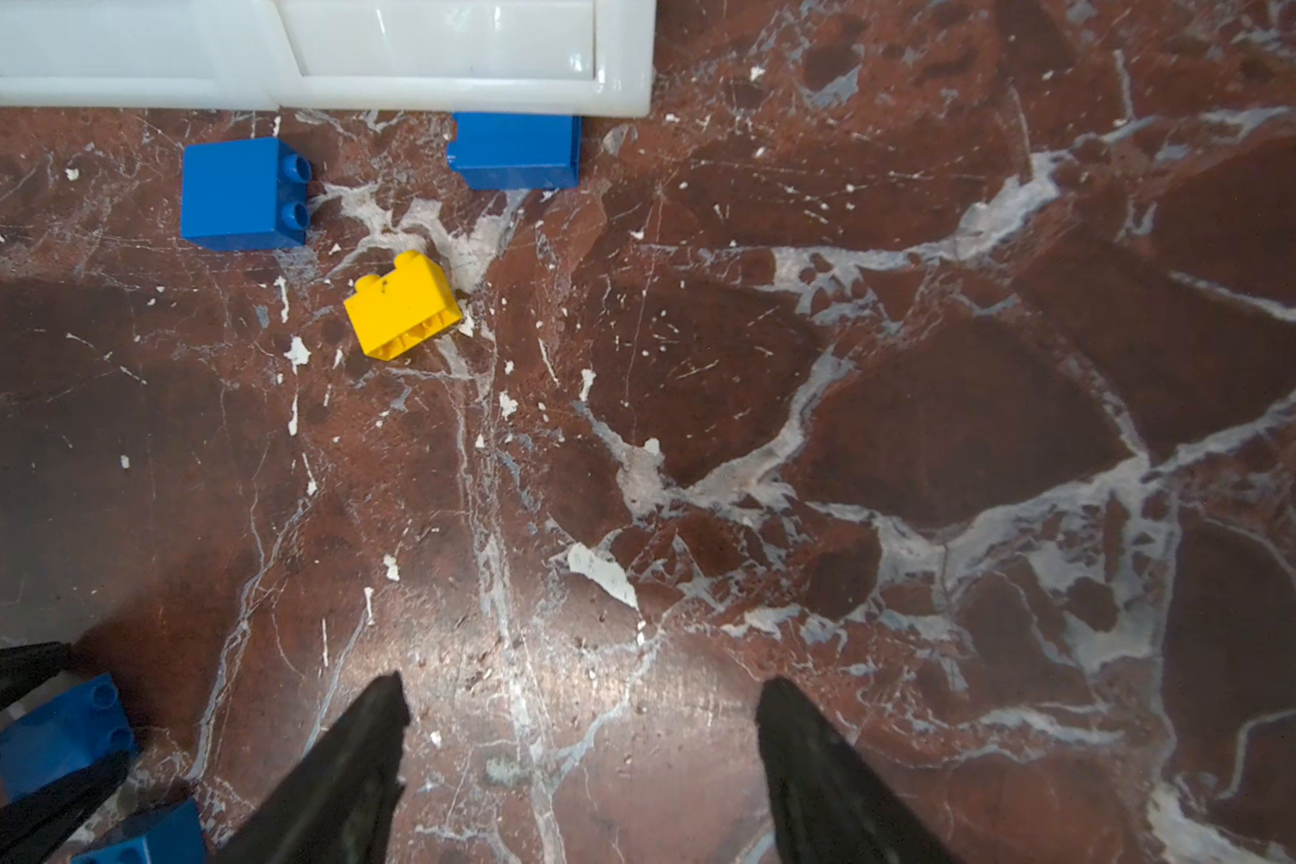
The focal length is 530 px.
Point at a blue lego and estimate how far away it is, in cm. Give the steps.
Location: (244, 208)
Edge pixels: (182, 194), (306, 194)
Span in pixels = 306 - 182 = 124 px
Actual span: about 4.3 cm
Depth = focal length * actual span / span in pixels = 530 * 4.3 / 124 = 18.4 cm
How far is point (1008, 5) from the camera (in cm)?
16.0
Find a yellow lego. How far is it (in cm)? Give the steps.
Location: (399, 308)
Edge pixels: (354, 329), (445, 279)
Span in pixels = sqrt((445 - 354)^2 + (329 - 279)^2) = 104 px
Actual span: about 3.4 cm
Depth = focal length * actual span / span in pixels = 530 * 3.4 / 104 = 17.3 cm
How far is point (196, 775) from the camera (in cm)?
19.3
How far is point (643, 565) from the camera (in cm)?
17.0
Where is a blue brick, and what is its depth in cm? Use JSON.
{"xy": [78, 726], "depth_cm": 18.4}
